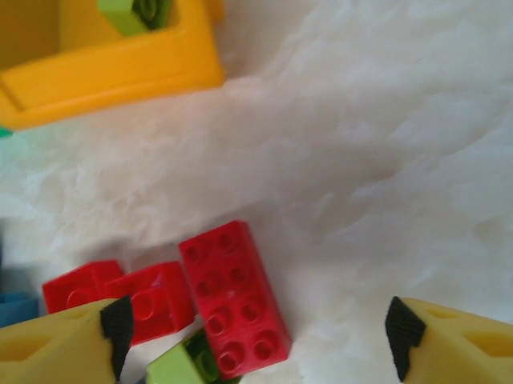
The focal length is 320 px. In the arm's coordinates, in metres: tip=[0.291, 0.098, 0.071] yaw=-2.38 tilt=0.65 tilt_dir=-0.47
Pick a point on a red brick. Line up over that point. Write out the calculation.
Red brick: pixel (232, 296)
Spot straight below the gripper: (288, 287)
Offset right in the image ≈ -0.023 m
Offset up in the image ≈ -0.002 m
Image right, in the arm's axes = (cos(yaw), sin(yaw)) = (cos(-2.38), sin(-2.38)) = (-0.724, -0.690)
Image up, in the arm's axes = (-sin(yaw), cos(yaw)) = (0.690, -0.724)
Move = offset right × image right + offset up × image up = -0.023 × (-0.724, -0.690) + (-0.002) × (0.690, -0.724) = (0.015, 0.017) m
New position = tip + move = (0.291, 0.098) + (0.015, 0.017) = (0.306, 0.115) m
Distance to move = √(0.015² + 0.017²) = 0.023 m
Lined up before the move (within 0.02 m)? 0.023 ≥ 0.02, so no
